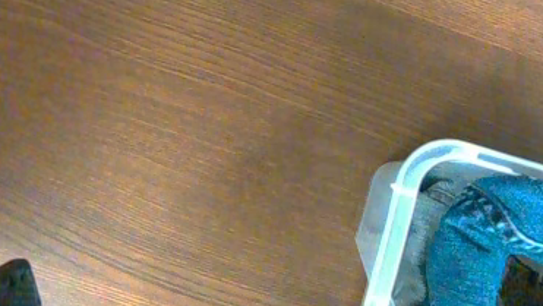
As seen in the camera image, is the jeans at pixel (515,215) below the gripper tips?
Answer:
No.
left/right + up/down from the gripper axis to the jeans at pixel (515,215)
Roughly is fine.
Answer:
In the gripper frame, pointing the fingers straight at the jeans at pixel (515,215) calls for a shift of 13 cm to the right and 8 cm down.
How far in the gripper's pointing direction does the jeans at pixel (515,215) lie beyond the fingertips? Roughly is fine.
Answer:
Ignoring sideways offset, the jeans at pixel (515,215) is ahead of the fingertips along the gripper's pointing direction by 12 cm.
